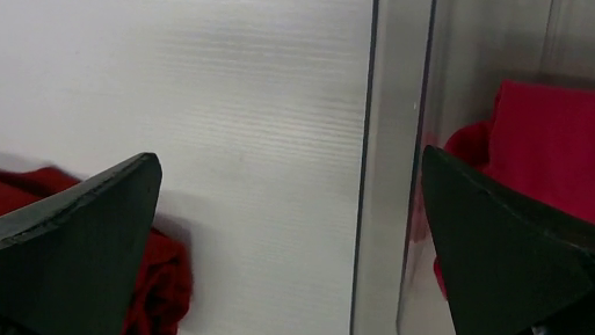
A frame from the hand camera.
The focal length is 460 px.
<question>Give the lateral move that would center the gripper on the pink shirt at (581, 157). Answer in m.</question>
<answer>0.111m right</answer>
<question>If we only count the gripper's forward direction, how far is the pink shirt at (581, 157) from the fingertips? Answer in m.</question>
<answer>0.014m</answer>
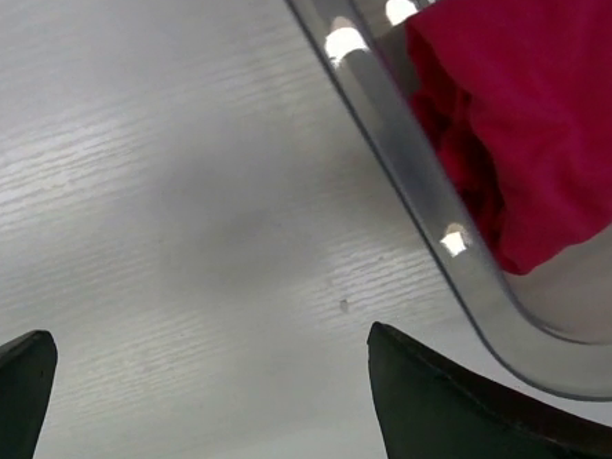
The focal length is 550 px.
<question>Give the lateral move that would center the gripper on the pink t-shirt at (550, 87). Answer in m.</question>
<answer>0.098m right</answer>
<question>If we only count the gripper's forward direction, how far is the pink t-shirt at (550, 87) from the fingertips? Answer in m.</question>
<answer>0.058m</answer>
